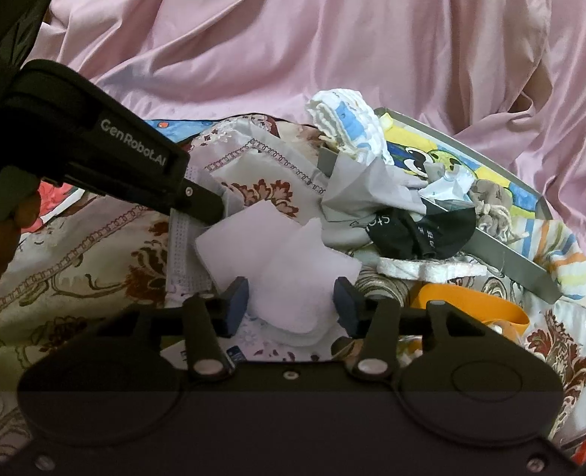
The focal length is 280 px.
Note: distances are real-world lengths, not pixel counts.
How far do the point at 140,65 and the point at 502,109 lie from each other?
0.601m

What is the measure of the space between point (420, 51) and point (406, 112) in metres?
0.128

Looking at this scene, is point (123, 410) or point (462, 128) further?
point (462, 128)

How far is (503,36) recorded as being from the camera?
27.1cm

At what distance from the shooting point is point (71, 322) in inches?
5.46

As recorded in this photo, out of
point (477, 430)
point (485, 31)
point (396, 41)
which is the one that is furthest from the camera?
point (396, 41)

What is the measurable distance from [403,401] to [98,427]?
0.059 m

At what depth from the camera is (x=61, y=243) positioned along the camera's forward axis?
17.8 cm

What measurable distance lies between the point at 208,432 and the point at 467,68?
1.775 feet

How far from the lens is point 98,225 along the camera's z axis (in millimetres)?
200

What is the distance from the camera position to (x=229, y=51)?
37.2 centimetres

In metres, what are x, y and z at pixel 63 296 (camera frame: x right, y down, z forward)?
(-0.164, 0.044, 0.148)

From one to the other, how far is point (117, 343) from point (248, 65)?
46.4cm

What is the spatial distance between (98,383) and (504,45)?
0.581 metres

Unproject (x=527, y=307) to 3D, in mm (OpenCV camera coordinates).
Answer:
(237, 74, 206)

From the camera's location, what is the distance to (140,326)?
0.072 metres

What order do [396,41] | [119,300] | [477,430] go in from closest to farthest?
[477,430] < [119,300] < [396,41]

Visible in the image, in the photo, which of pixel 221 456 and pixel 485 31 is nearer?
pixel 221 456

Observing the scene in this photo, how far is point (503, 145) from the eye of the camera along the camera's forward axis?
38.2cm

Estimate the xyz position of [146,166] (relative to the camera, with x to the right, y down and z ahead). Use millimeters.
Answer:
(-72, -35, 122)

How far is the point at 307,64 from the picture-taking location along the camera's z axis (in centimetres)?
42.8

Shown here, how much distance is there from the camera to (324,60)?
1.371ft

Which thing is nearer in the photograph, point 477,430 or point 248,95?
point 477,430
